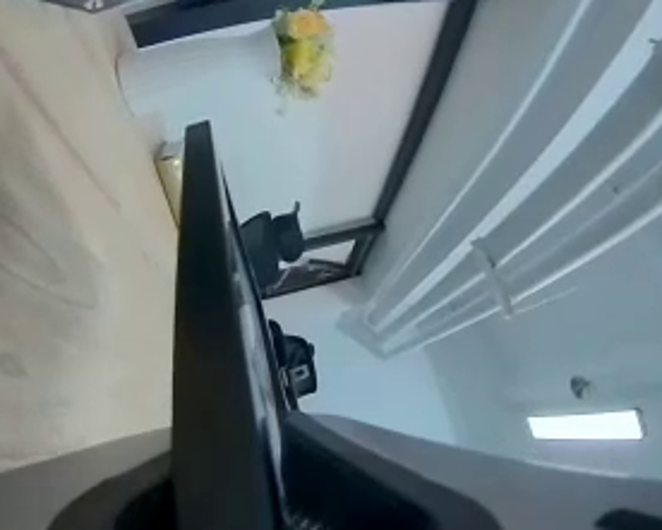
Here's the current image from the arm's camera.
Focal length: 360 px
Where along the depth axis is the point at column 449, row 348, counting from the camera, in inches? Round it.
157 in
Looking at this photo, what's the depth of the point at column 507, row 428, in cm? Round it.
372 cm
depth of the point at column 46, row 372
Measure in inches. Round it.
6 in
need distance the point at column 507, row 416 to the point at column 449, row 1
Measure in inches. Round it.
156 in
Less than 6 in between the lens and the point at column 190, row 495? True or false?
true
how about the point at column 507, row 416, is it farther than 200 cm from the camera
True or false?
true
